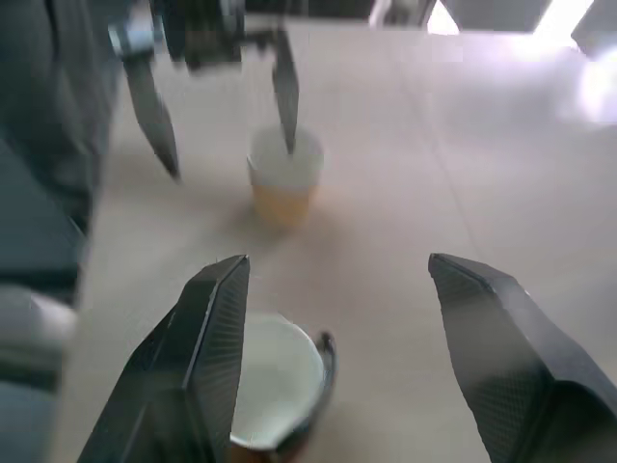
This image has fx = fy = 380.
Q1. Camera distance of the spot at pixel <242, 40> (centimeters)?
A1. 22.9 centimeters.

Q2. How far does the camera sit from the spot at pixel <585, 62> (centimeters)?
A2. 70.0 centimeters.

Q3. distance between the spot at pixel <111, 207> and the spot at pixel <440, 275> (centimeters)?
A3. 35.3 centimeters.

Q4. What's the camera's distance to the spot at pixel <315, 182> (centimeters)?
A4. 33.1 centimeters.

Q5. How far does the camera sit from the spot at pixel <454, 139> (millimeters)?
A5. 509 millimeters.

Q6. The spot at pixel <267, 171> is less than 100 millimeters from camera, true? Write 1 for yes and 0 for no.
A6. 0

